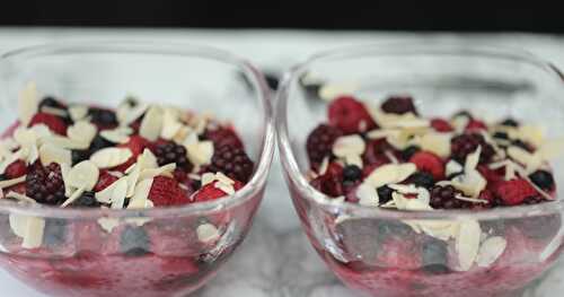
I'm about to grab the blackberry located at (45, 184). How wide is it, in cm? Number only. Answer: 1.7
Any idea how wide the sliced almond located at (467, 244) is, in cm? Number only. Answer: 0.8
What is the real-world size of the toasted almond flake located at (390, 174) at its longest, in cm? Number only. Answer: 2.1
